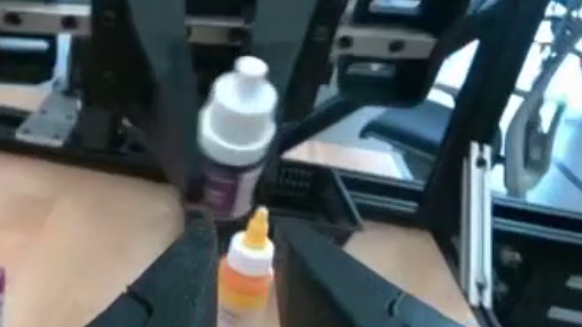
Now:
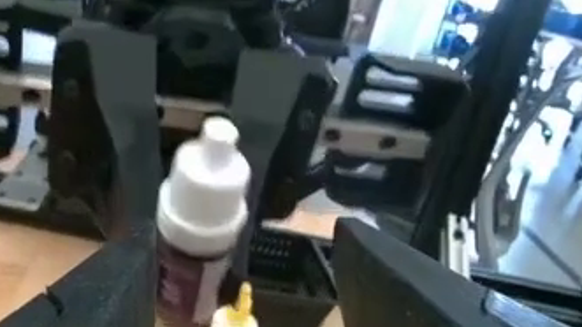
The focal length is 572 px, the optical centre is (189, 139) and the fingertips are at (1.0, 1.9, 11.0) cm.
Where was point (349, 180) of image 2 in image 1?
[361, 79]
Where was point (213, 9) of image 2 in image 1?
out of view
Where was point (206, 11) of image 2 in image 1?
out of view
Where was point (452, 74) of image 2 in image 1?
out of view
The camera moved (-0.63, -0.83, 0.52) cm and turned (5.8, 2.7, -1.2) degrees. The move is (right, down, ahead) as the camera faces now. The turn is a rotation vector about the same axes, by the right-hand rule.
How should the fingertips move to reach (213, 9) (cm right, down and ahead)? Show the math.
Match in image 1: out of view, so can't triangulate
Estimated depth: about 20.0 cm
Right of the camera = (x - centre x) * depth / focal length = (213 - 189) * 20.0 / 572 = 0.8 cm
Down from the camera = (y - centre y) * depth / focal length = (9 - 139) * 20.0 / 572 = -4.5 cm
Offset = (right, down, depth) - fingertips = (0.8, -4.5, 20.0) - (1.0, 1.9, 11.0) = (-0.2, -6.4, 9.0) cm
Between the fingers? no
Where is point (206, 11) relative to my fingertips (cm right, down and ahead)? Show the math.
Match in image 1: out of view, so can't triangulate
Estimated depth: about 19.8 cm
Right of the camera = (x - centre x) * depth / focal length = (206 - 189) * 19.8 / 572 = 0.6 cm
Down from the camera = (y - centre y) * depth / focal length = (11 - 139) * 19.8 / 572 = -4.4 cm
Offset = (right, down, depth) - fingertips = (0.6, -4.4, 19.8) - (1.0, 1.9, 11.0) = (-0.4, -6.3, 8.8) cm
Between the fingers? no
